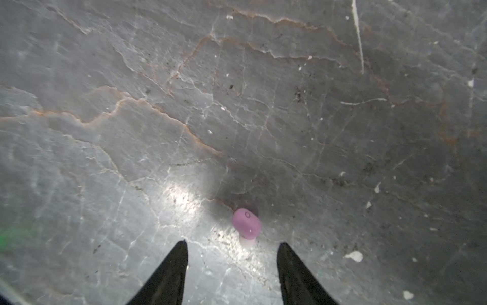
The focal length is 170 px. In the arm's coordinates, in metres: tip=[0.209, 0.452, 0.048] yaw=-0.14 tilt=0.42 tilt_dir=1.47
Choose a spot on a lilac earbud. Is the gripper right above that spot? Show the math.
Lilac earbud: pixel (246, 224)
Spot straight below the gripper: (236, 229)
Gap right in the image: about 0.007 m
Gap up in the image: about 0.004 m
Image right, in the arm's axes = (cos(yaw), sin(yaw)) = (cos(-0.14), sin(-0.14)) = (0.990, -0.140)
Image up, in the arm's axes = (-sin(yaw), cos(yaw)) = (0.140, 0.990)
Move = gap right * image right + gap up * image up = 0.007 * (0.990, -0.140) + 0.004 * (0.140, 0.990) = (0.007, 0.003) m
Goal = tip + move = (0.209, 0.452) + (0.007, 0.003) = (0.216, 0.455) m
Distance to move = sqrt(0.007^2 + 0.003^2) = 0.008 m
Lined up (within 0.02 m)? 0.008 < 0.02, so yes
